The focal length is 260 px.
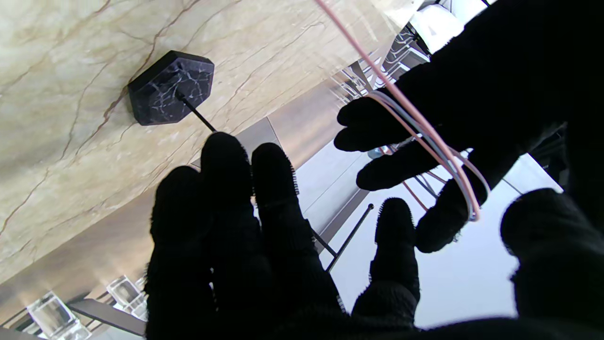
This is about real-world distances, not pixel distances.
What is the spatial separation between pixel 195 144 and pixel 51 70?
25.1 cm

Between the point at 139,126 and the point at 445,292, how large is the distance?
33.50 inches

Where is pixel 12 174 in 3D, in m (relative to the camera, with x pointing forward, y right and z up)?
(0.213, -0.244, -0.004)

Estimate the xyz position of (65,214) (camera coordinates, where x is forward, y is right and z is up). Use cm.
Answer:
(31.1, -28.8, -5.4)

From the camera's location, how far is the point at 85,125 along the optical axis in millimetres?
231

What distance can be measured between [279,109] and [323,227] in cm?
32.0

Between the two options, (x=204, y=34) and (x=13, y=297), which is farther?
(x=13, y=297)

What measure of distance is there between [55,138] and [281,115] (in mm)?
493

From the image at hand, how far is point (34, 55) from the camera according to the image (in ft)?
0.520

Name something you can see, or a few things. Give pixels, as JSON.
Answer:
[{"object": "coil", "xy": [443, 151]}]

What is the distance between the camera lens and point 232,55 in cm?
31.0

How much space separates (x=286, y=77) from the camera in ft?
1.593

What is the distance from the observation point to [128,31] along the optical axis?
0.193 m

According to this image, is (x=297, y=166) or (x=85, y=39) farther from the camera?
(x=297, y=166)

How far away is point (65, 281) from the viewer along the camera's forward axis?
0.375 m

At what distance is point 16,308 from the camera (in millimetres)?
345

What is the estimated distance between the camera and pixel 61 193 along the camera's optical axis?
10.90 inches

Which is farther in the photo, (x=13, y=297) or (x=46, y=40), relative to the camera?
(x=13, y=297)
